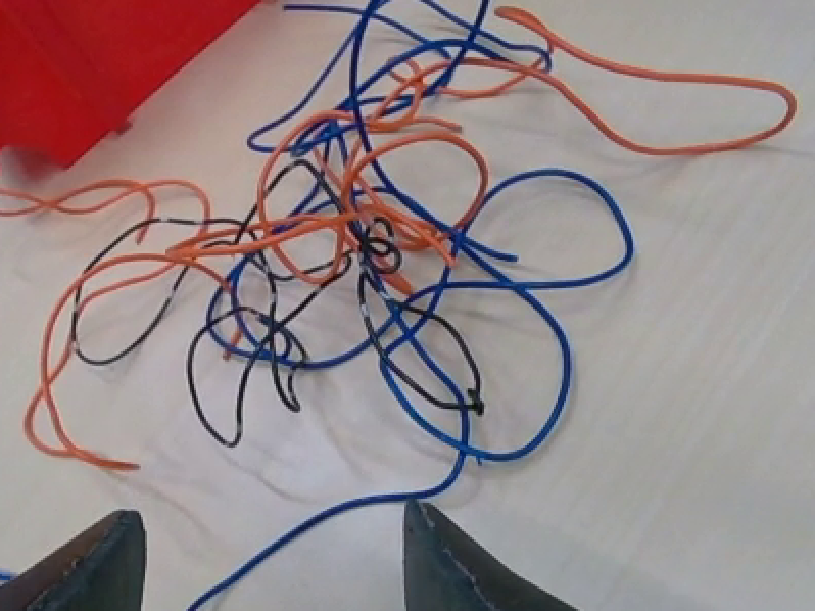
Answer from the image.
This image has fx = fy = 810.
Give the horizontal offset in the image from the fingertips to the red bin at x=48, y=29. Reply in plain English.

About 90 mm left, I think.

In gripper-forward terms, how far away is the red bin from the tips? Reply in plain English.

Around 230 mm to go.

